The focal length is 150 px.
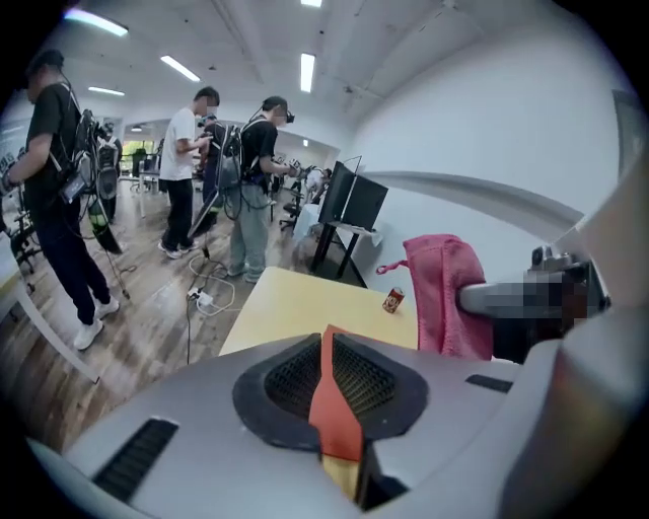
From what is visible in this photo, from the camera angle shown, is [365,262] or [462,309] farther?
[365,262]

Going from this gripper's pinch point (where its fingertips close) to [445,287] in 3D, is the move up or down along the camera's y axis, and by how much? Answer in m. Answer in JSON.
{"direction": "up", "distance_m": 0.027}

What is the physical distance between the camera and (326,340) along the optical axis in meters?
0.318

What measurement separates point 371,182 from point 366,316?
51.26 inches

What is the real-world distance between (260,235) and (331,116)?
4.222 meters

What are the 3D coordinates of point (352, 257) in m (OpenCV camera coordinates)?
(0.446, 0.000, 2.519)

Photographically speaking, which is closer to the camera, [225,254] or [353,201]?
[353,201]

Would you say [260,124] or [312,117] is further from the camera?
[312,117]

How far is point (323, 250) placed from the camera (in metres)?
2.314

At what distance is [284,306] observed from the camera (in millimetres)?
413

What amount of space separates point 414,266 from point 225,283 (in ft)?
5.208

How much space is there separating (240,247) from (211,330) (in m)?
0.773

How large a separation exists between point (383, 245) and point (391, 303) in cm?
137.6

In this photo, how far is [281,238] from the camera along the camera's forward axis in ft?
8.324

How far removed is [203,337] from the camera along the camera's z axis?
820mm

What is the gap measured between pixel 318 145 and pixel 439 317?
5136 millimetres

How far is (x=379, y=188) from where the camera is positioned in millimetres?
1376

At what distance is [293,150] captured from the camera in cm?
401.8

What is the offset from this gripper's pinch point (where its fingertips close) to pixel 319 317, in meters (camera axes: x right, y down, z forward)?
(-0.024, 0.117, 0.308)

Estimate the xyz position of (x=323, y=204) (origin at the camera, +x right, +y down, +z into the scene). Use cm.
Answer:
(-1.2, -40.1, 110.5)

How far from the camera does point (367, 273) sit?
1990mm

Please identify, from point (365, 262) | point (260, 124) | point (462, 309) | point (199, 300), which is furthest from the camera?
point (365, 262)

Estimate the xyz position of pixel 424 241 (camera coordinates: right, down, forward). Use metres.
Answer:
(0.104, -0.017, 0.145)

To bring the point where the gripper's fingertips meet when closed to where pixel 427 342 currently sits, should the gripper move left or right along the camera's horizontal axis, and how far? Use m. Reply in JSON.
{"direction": "right", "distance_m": 0.085}

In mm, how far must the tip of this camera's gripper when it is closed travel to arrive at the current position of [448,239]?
136

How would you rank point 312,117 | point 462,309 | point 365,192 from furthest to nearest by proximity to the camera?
point 312,117 → point 365,192 → point 462,309

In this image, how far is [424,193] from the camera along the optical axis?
127.5 centimetres
